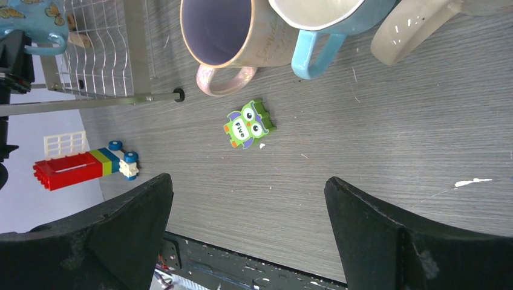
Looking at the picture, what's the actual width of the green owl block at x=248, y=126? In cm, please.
4.6 centimetres
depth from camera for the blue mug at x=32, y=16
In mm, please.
462 millimetres
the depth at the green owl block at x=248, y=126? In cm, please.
35.4 centimetres
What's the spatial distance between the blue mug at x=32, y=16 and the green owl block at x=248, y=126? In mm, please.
450 millimetres
